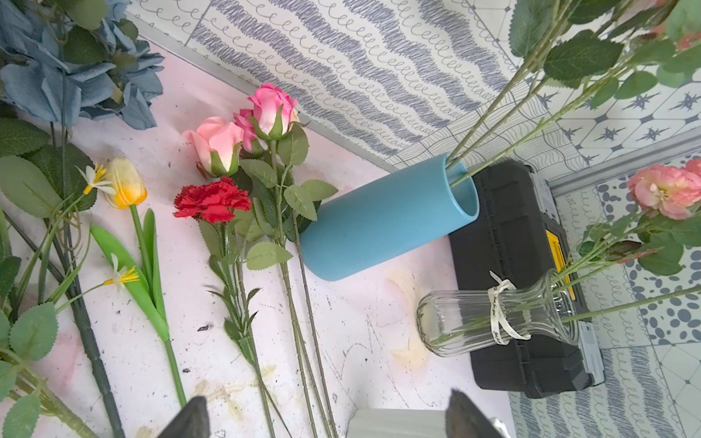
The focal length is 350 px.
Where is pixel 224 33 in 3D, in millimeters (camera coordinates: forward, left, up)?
(432, 161, 220)

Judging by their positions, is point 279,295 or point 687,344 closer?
point 279,295

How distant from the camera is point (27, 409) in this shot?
207 mm

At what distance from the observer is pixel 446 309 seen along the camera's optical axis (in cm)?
58.1

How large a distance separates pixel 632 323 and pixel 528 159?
1.173 ft

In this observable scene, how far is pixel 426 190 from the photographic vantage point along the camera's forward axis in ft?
1.137

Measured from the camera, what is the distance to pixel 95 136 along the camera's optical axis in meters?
0.315

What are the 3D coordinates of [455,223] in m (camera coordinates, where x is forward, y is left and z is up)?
(0.353, -0.103, -0.004)

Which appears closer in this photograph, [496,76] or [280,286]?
[280,286]

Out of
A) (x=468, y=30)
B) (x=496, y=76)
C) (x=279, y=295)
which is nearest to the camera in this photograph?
(x=279, y=295)

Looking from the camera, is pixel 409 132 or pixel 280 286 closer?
pixel 280 286

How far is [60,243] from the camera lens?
0.260 m

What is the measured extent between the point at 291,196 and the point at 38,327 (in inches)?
9.69

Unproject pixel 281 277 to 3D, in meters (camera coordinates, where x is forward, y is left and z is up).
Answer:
(0.428, 0.087, -0.067)

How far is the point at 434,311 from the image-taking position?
1.948 feet

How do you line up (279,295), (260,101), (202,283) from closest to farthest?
(202,283) < (260,101) < (279,295)

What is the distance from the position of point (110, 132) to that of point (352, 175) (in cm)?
36.5

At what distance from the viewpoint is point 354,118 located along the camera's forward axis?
59.6 centimetres

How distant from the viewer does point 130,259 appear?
293 mm

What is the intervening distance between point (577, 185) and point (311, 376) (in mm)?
746

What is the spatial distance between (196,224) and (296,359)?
7.36 inches

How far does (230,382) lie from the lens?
0.345 m

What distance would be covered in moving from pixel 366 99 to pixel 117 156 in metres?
0.363
